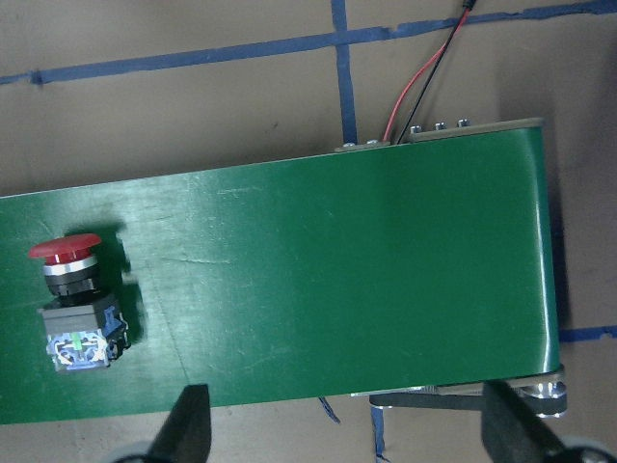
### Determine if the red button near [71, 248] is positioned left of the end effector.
Yes

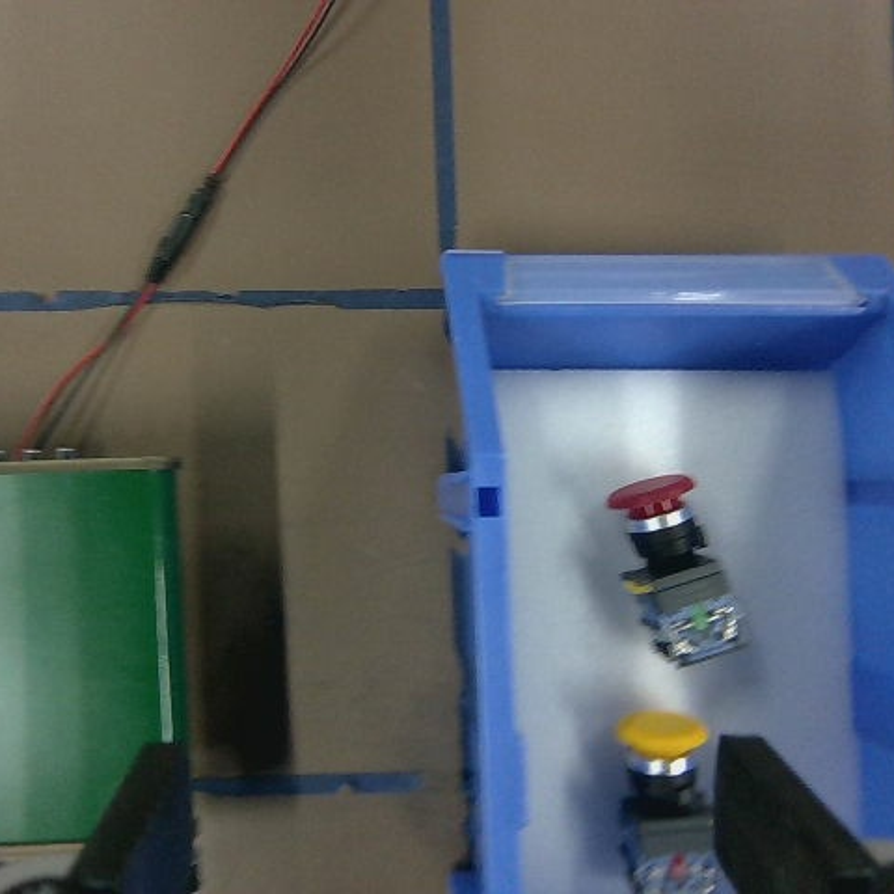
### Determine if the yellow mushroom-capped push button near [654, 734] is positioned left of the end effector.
No

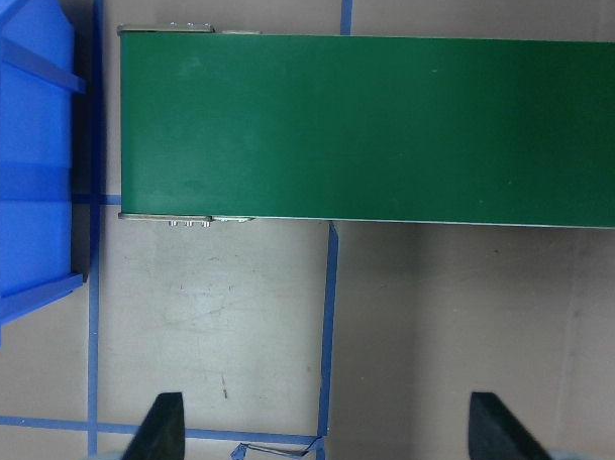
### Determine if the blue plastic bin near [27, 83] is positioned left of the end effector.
Yes

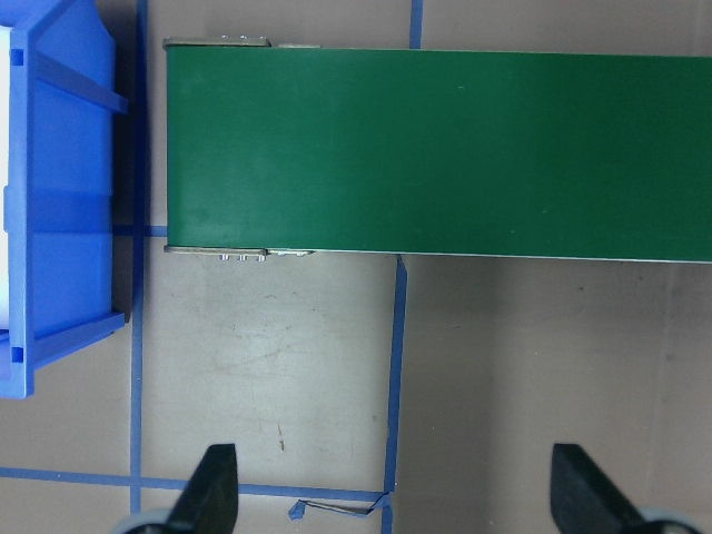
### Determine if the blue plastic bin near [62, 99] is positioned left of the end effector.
Yes

